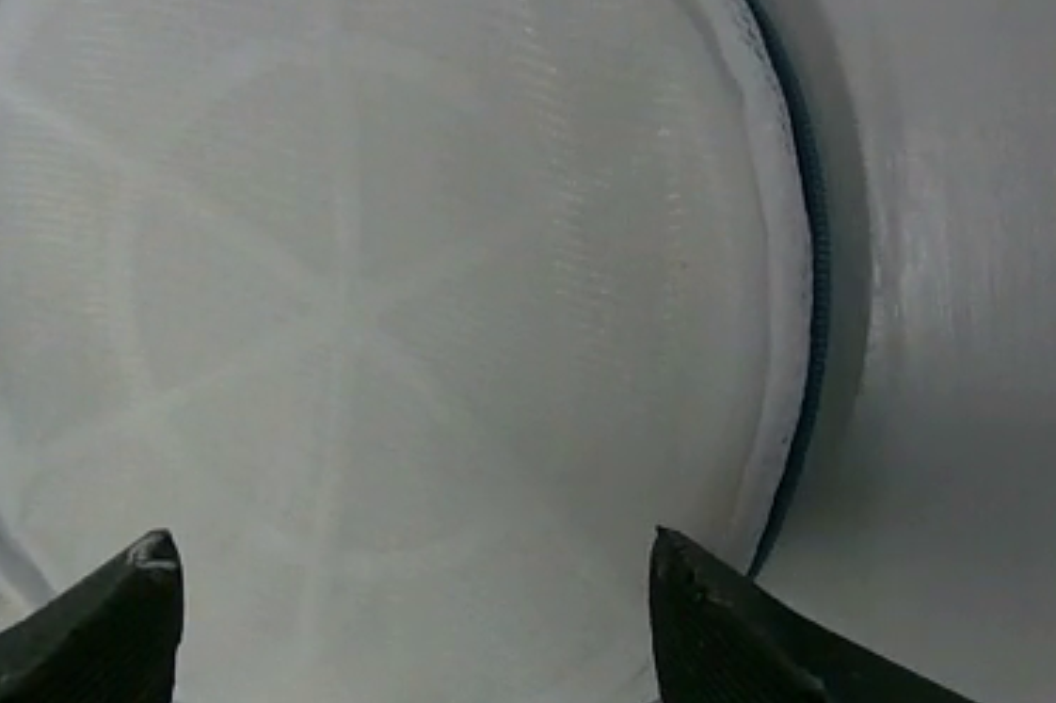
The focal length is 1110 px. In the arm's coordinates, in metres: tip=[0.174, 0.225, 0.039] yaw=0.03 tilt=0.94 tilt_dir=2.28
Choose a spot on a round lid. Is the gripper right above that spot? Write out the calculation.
Round lid: at (354, 218)
Spot straight below the gripper: (528, 508)
Gap right in the picture ~ -0.035 m
Gap up in the picture ~ 0.043 m
Picture right, in the arm's axes = (cos(yaw), sin(yaw)) = (cos(0.03), sin(0.03)) = (1.000, 0.030)
Picture up, in the arm's axes = (-sin(yaw), cos(yaw)) = (-0.030, 1.000)
Move = gap right * picture right + gap up * picture up = -0.035 * (1.000, 0.030) + 0.043 * (-0.030, 1.000) = (-0.036, 0.042) m
Target = tip + move = (0.174, 0.225) + (-0.036, 0.042) = (0.138, 0.267) m
Distance to move = sqrt((-0.036)**2 + 0.042**2) = 0.055 m
Lined up (within 0.02 m)? 0.055 >= 0.02, so no
